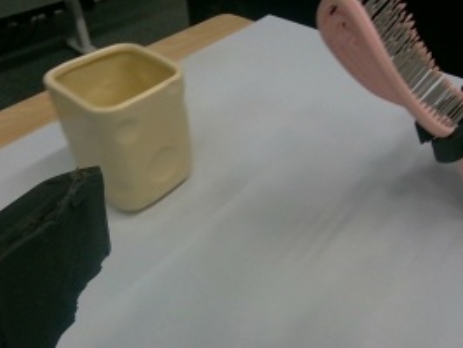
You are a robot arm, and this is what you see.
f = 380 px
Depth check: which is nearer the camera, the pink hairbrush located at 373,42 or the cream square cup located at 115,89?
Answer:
pink hairbrush
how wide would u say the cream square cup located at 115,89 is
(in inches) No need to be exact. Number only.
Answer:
4
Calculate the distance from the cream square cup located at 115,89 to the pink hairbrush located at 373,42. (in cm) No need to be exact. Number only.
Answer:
23
